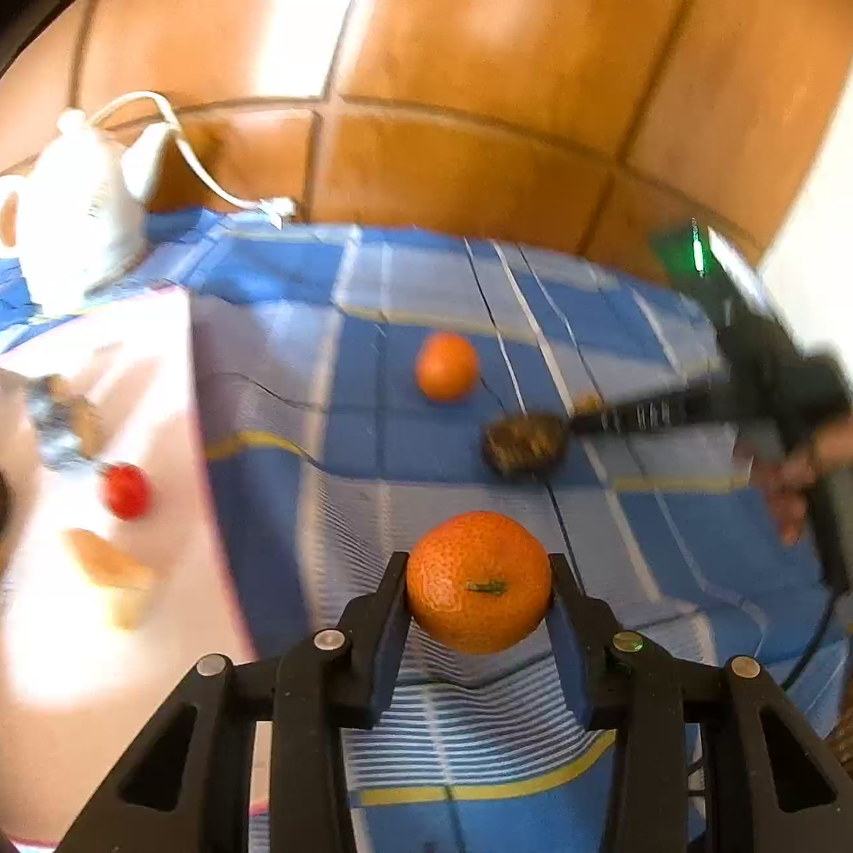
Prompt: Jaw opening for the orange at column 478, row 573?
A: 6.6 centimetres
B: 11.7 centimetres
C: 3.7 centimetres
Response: C

